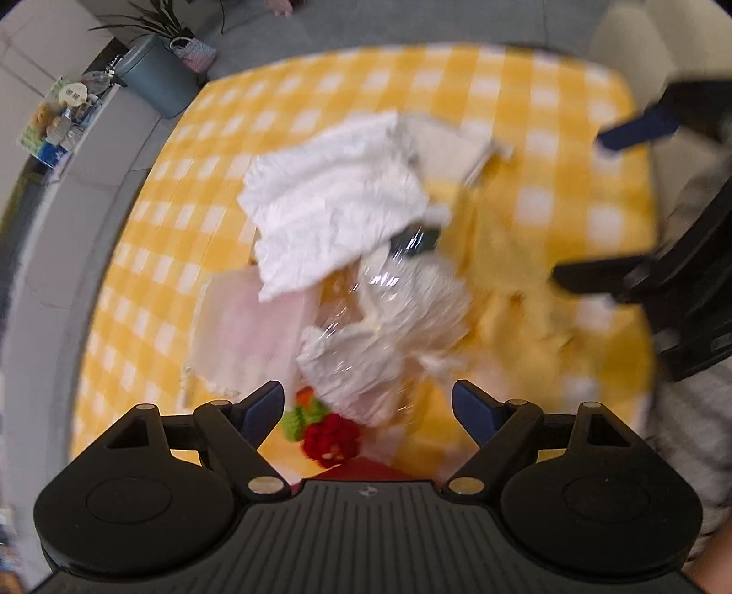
Let me know the depth of point x=178, y=51. Answer: 43 in
Estimate how far from the lens point x=515, y=206 is. Answer: 8 in
If I drew a straight line from point x=515, y=206 to point x=390, y=396, how long would it be? Answer: 6 in
how far is it point x=517, y=198 to point x=239, y=96 Answer: 14 in
